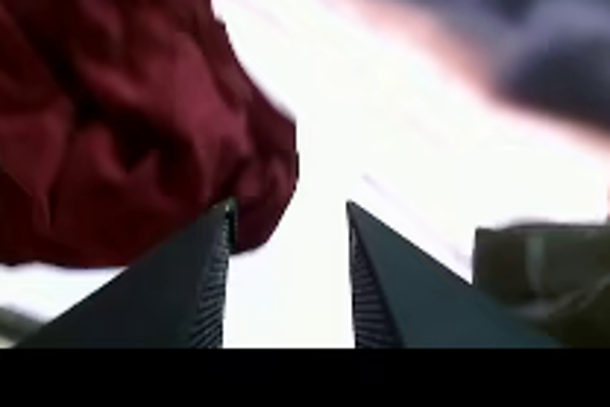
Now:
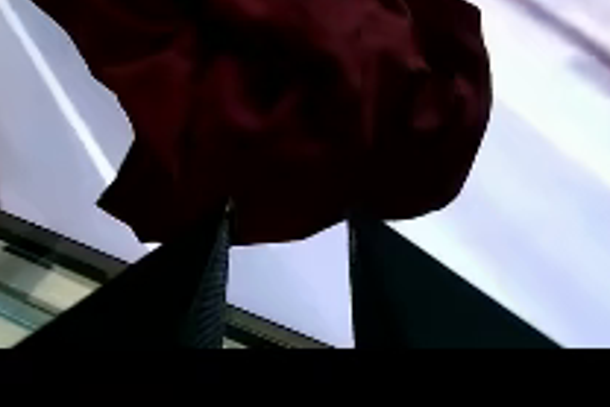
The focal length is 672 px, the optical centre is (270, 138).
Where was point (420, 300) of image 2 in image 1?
on the gripper
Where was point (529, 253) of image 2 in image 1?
[314, 300]
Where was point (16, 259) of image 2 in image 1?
out of view
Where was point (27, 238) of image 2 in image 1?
out of view
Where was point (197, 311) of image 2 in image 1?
on the gripper
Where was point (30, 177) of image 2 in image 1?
out of view
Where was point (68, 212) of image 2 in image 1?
out of view
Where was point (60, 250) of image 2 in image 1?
out of view
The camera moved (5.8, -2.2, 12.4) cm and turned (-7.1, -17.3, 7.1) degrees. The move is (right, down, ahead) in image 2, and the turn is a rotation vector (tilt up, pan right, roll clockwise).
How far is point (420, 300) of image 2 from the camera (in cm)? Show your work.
Same point in image 1: it moves with the camera, so can't triangulate
Depth ≈ 11.4 cm
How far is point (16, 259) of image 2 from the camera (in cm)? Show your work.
Same point in image 1: out of view, so can't triangulate
Depth ≈ 58.5 cm
